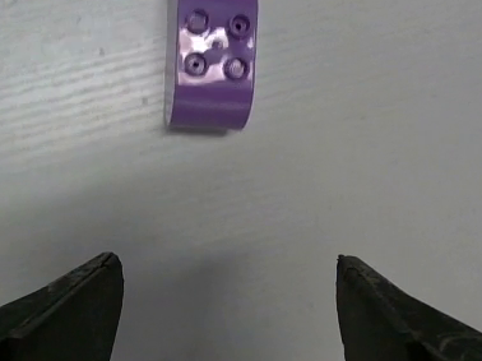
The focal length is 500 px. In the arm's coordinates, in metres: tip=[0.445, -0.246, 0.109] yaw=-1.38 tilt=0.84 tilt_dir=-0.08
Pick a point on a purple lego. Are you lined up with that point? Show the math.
Purple lego: pixel (213, 8)
Spot straight below the gripper: (179, 229)
Gap right in the image ~ 0.007 m
Gap up in the image ~ 0.089 m
Image right, in the arm's axes = (cos(yaw), sin(yaw)) = (cos(-1.38), sin(-1.38)) = (0.190, -0.982)
Image up, in the arm's axes = (-sin(yaw), cos(yaw)) = (0.982, 0.190)
Move = gap right * image right + gap up * image up = 0.007 * (0.190, -0.982) + 0.089 * (0.982, 0.190) = (0.089, 0.010) m
New position = tip + move = (0.445, -0.246) + (0.089, 0.010) = (0.534, -0.236) m
Length of the move = sqrt(0.089**2 + 0.010**2) = 0.090 m
Lined up (within 0.02 m)? 0.090 >= 0.02, so no
